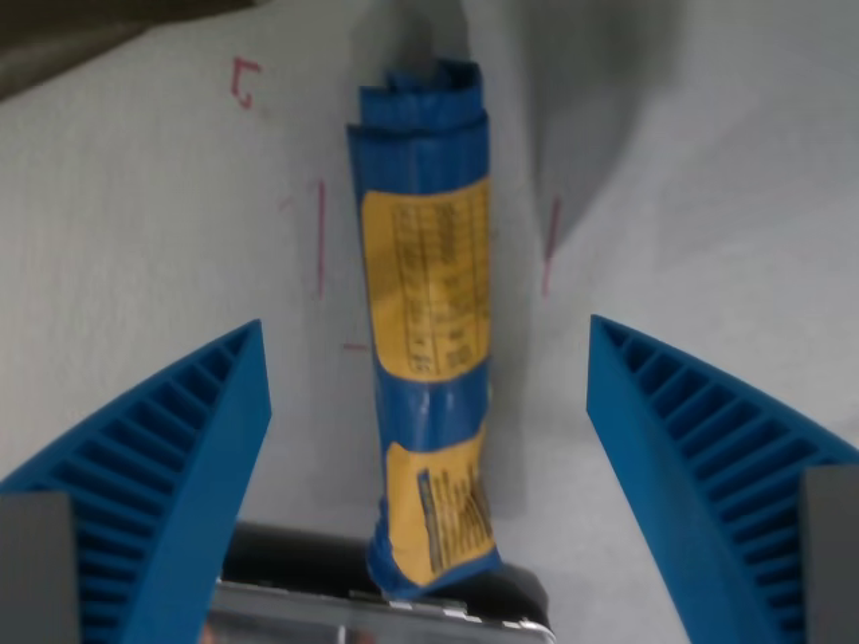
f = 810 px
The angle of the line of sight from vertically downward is 24°.
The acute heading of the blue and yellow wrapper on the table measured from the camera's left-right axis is 86°.
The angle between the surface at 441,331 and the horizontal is 8°.
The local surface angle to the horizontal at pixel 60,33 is 18°.
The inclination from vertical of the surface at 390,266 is 55°.
